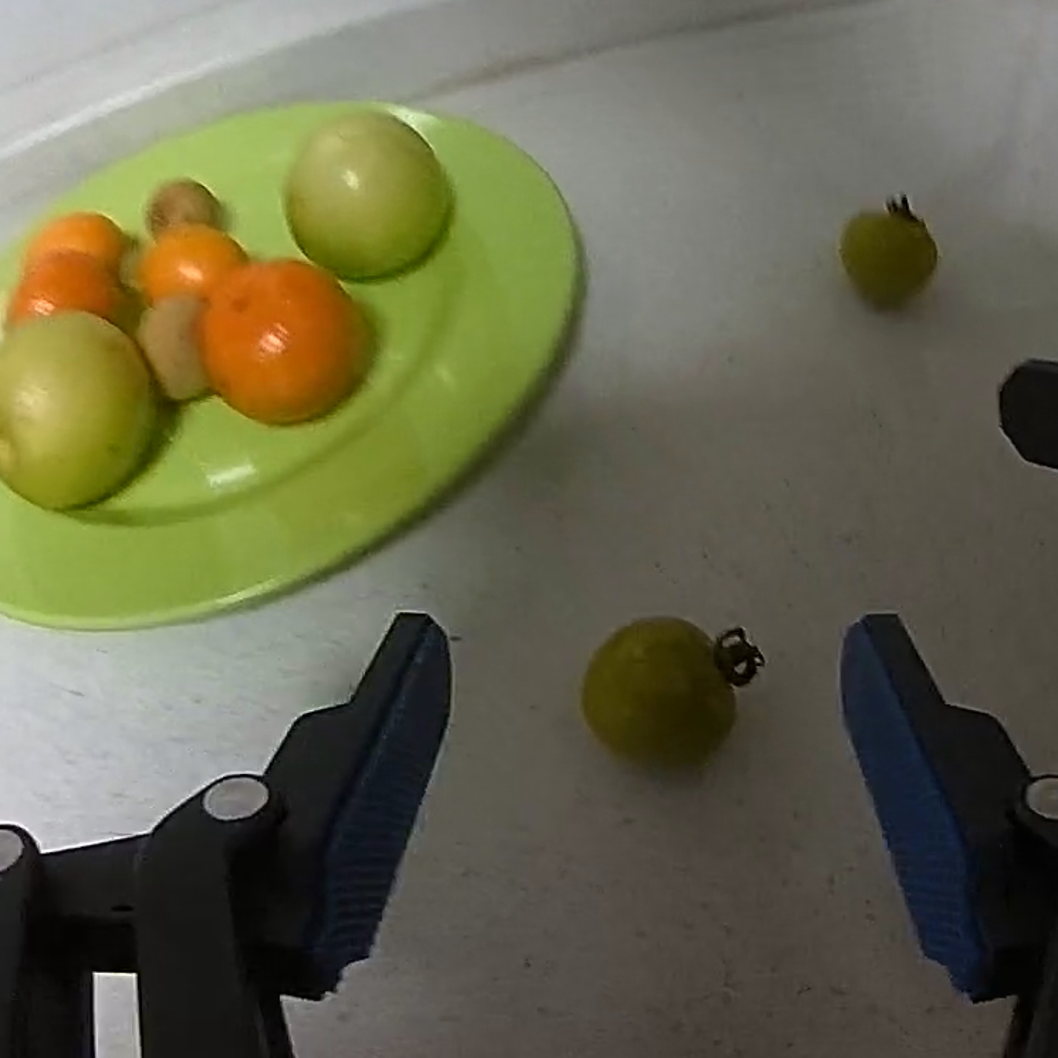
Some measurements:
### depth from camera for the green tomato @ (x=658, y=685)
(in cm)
15 cm

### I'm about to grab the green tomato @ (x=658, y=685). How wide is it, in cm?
3 cm

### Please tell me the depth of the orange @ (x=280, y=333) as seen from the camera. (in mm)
193 mm

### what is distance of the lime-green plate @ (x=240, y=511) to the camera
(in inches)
7 in

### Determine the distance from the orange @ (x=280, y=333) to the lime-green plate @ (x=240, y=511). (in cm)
4 cm

